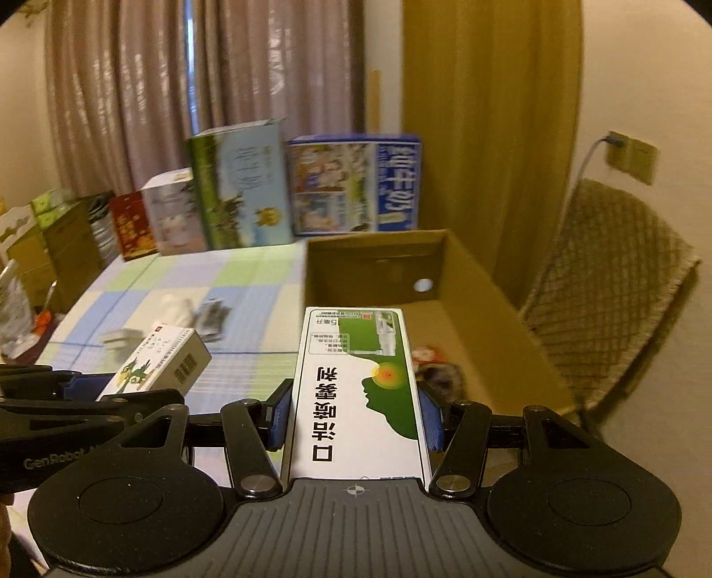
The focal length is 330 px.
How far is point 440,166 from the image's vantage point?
2.438 feet

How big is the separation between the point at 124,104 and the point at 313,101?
0.98 metres

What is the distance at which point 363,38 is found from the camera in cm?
111.8

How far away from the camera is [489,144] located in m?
0.71

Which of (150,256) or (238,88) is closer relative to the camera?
(150,256)

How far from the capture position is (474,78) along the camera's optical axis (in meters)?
0.61

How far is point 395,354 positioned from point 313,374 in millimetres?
36

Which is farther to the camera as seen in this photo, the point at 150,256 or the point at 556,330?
the point at 556,330

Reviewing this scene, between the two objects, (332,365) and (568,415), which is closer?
(332,365)

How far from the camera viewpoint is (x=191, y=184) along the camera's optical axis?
615 millimetres

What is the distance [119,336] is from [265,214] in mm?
394

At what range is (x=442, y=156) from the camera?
0.73 metres

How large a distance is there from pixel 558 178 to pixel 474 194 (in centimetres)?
27.7

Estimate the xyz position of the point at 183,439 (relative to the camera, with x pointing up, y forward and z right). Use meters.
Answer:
(-0.032, 0.069, -0.041)

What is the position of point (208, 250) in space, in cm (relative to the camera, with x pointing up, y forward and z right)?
(13.1, 71.8, -33.7)

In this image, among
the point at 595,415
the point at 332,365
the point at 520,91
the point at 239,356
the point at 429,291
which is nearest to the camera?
the point at 332,365

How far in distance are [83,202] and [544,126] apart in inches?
71.43

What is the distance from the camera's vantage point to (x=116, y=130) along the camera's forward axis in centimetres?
119.7

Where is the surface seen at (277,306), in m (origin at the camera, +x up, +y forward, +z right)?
(0.002, 0.550, -0.127)

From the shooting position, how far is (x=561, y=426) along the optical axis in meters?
0.07

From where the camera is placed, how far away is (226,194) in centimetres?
63.9

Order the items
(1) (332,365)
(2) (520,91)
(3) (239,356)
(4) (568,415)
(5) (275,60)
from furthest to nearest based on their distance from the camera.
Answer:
(5) (275,60)
(2) (520,91)
(3) (239,356)
(4) (568,415)
(1) (332,365)

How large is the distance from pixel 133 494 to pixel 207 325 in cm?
47.5
